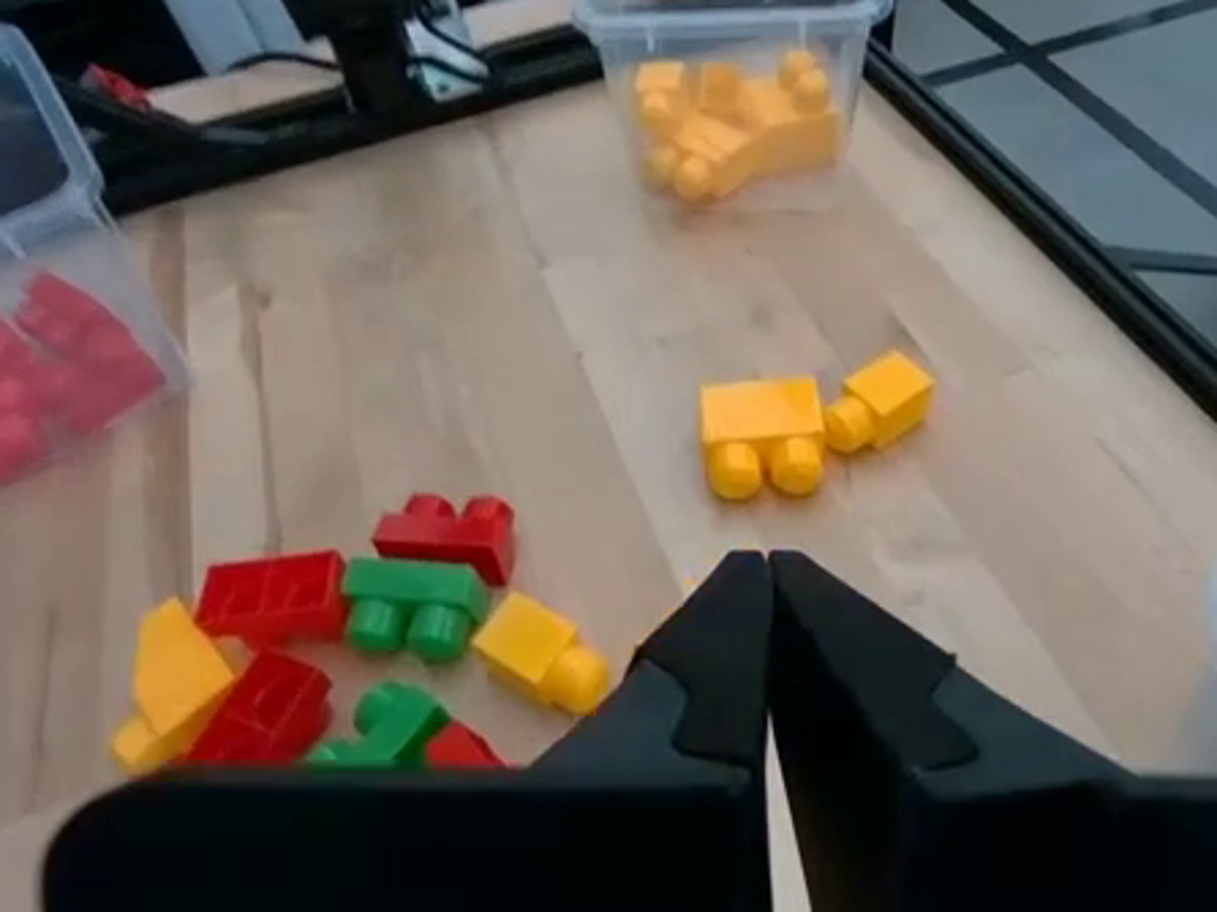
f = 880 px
Keeping the long green block seen at x=420, y=600 visible while masking the yellow two-stud block seen at x=183, y=676, from which side of the image should a card slide in: right or left?
left

Once the picture is given a quarter turn to the left, is the long green block seen at x=420, y=600 positioned higher or lower than the yellow two-stud block seen at x=183, y=676?
higher

